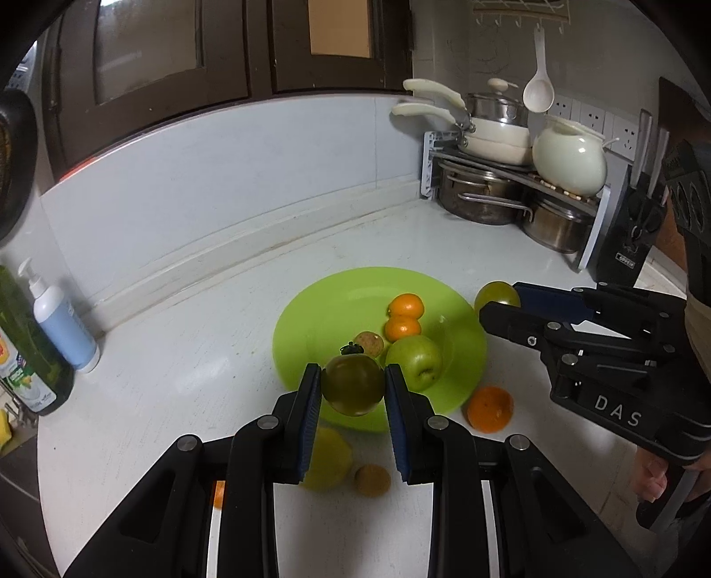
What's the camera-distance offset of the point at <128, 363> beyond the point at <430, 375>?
47 millimeters

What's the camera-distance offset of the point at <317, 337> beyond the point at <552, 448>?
114 millimeters

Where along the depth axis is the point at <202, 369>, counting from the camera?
264 millimeters

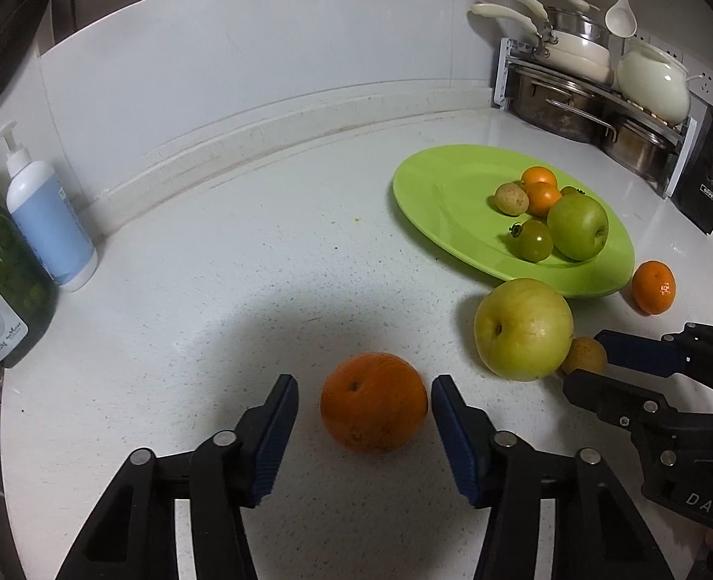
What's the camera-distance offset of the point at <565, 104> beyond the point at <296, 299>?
185 millimeters

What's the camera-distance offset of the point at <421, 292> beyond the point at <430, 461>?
65 millimeters

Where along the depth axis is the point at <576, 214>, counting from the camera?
159 millimeters

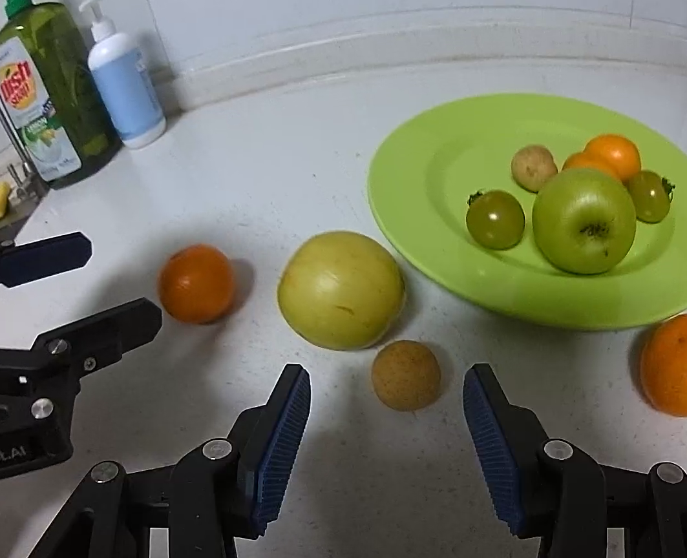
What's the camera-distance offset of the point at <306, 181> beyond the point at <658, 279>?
129 millimeters

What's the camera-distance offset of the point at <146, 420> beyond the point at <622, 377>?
35 millimeters

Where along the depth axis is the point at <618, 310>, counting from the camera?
134 millimeters

